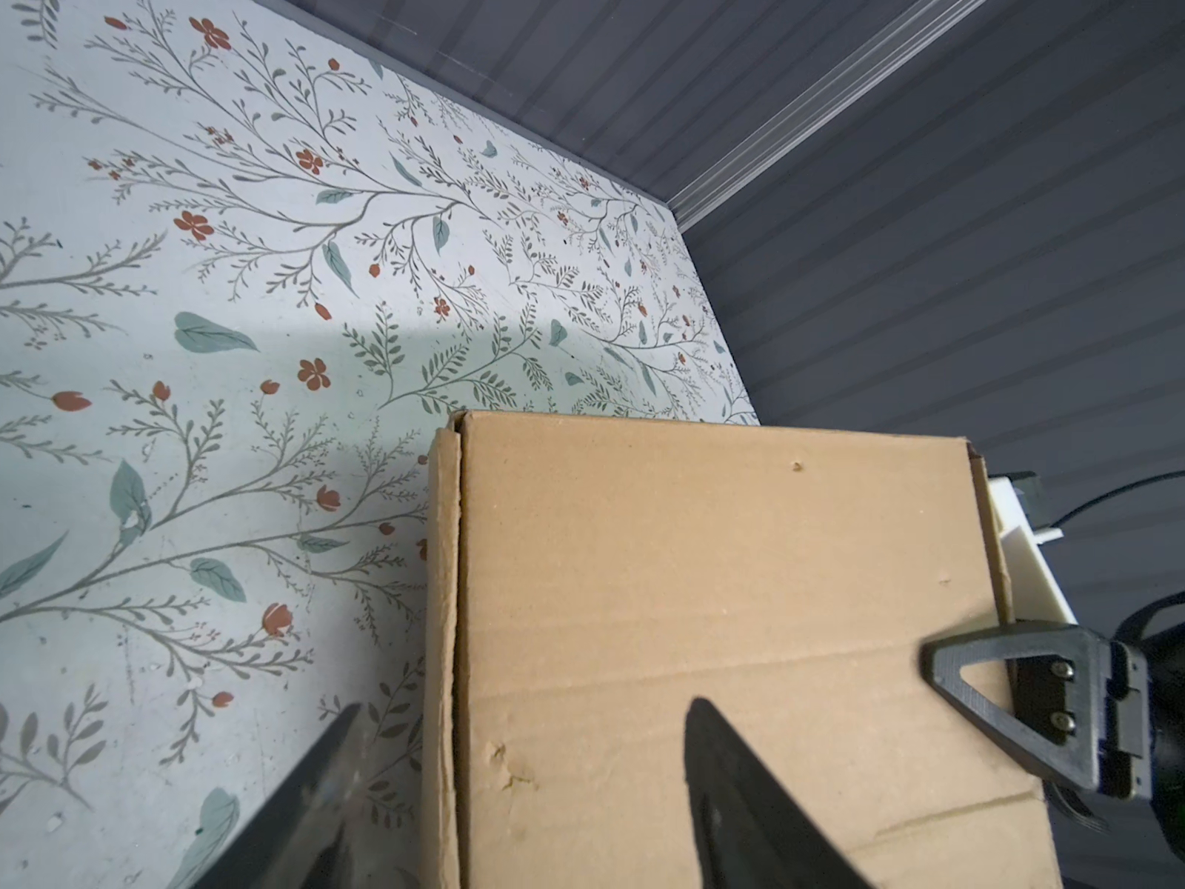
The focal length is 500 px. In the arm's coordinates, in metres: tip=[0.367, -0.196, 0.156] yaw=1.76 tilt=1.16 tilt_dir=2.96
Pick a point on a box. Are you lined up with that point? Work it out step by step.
Box: at (722, 586)
Where the gripper would land if lowered vertically: (273, 756)
Gap right in the image ≈ 0.118 m
Gap up in the image ≈ 0.053 m
Image right, in the arm's axes = (cos(yaw), sin(yaw)) = (cos(1.76), sin(1.76)) = (-0.188, 0.982)
Image up, in the arm's axes = (-sin(yaw), cos(yaw)) = (-0.982, -0.188)
Move = gap right × image right + gap up × image up = 0.118 × (-0.188, 0.982) + 0.053 × (-0.982, -0.188) = (-0.074, 0.106) m
New position = tip + move = (0.367, -0.196) + (-0.074, 0.106) = (0.293, -0.090) m
Length of the move = √((-0.074)² + 0.106²) = 0.129 m
Lined up (within 0.02 m)? 0.129 ≥ 0.02, so no
